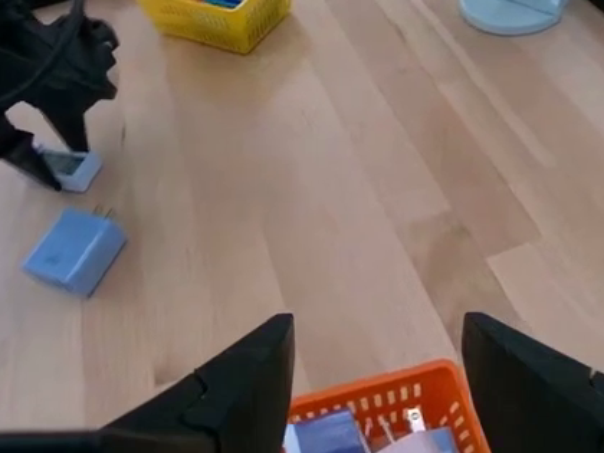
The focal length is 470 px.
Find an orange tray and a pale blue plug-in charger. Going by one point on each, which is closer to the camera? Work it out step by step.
Orange tray: pixel (426, 387), depth ≈ 23.6 cm
Pale blue plug-in charger: pixel (69, 262), depth ≈ 32.6 cm
Depths: 23.6 < 32.6
Closer to the camera: orange tray
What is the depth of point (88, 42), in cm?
32.8
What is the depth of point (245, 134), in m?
0.42
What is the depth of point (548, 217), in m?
0.34
